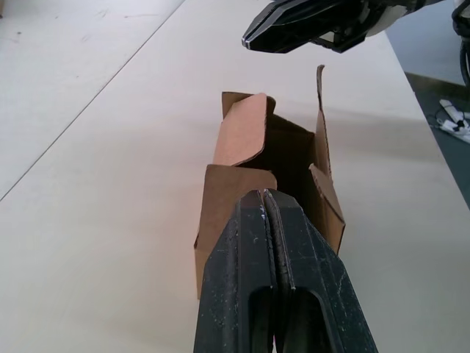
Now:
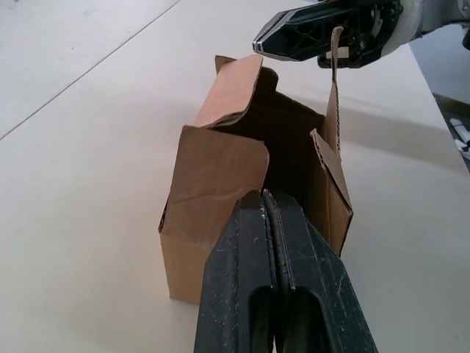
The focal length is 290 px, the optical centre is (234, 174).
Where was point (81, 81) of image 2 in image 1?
[90, 108]
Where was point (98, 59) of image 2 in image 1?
[102, 84]
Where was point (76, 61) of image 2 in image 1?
[82, 89]
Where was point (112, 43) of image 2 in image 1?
[112, 67]
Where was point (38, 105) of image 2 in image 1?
[54, 135]
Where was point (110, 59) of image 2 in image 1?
[112, 83]
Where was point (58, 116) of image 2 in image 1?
[74, 144]
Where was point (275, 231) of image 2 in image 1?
on the gripper
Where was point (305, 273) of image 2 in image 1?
on the gripper
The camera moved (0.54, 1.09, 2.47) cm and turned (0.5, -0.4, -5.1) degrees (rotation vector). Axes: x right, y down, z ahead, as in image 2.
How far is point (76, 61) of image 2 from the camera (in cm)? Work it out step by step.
Same point in image 1: (82, 89)
Lens distortion: small
With the camera's turn undone = (82, 89) rotated by (-0.5, 0.4, 5.1) degrees = (93, 79)
Parallax in y = 79 − 61 = 18 px
Pixels from centre = 79 − 174 = -95 px
Depth = (focal length × move down − pixels from centre × move ahead) / parallax = (290 × 1.09 − (-95) × 2.47) / 18 = (316.1 − (-234.65)) / 18 = 550.75 / 18 = 30.6 cm
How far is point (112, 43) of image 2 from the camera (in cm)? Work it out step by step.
Same point in image 1: (112, 67)
Lens distortion: small
With the camera's turn undone = (112, 67) rotated by (-0.5, 0.4, 5.1) degrees = (125, 60)
Parallax in y = 60 − 43 = 17 px
Pixels from centre = 60 − 174 = -114 px
Depth = (focal length × move down − pixels from centre × move ahead) / parallax = (290 × 1.09 − (-114) × 2.47) / 17 = (316.1 − (-281.58)) / 17 = 597.68 / 17 = 35.2 cm
